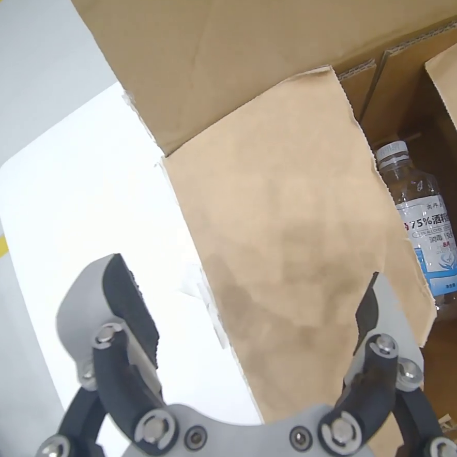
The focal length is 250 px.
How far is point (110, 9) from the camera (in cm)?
12.7
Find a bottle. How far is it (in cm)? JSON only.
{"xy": [412, 188], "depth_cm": 23.1}
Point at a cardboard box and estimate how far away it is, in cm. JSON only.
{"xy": [291, 215], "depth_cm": 15.4}
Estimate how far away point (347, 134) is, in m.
0.145
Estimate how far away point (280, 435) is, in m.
0.060
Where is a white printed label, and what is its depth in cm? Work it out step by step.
Location: (424, 216)
Endpoints: (418, 199), (449, 292)
Size in pixels = √((449 - 418)² + (292 - 199)²) = 98 px
Actual size ≈ 9.1 cm
Depth = focal length · actual size / size in pixels = 250 · 9.1 / 98 = 23.2 cm
